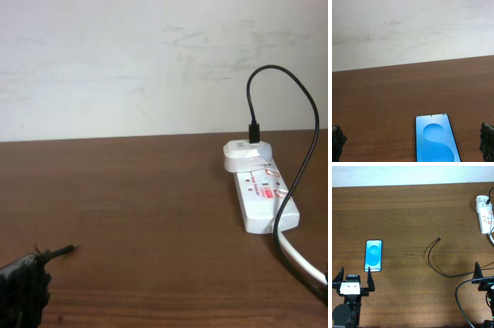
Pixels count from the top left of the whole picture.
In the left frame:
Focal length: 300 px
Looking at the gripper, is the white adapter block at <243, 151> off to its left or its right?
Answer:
right
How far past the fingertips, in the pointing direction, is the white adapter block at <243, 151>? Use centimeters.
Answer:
32.4 cm
